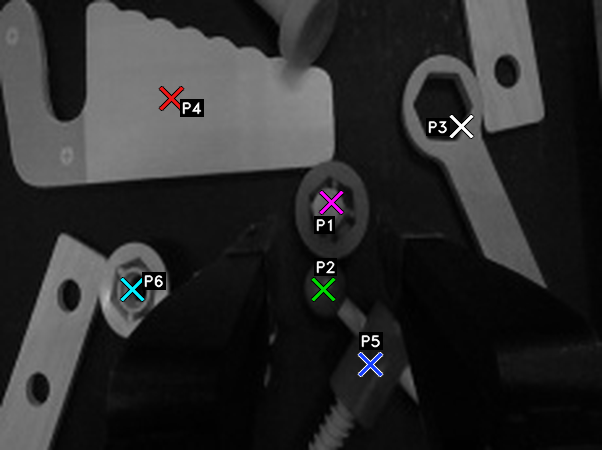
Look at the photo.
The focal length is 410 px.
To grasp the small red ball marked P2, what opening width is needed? 1.7 centimeters
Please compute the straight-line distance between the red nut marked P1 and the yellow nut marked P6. 10.3 centimeters
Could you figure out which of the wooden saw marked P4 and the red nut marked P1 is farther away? the wooden saw
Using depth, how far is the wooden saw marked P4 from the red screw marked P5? 13.1 centimeters
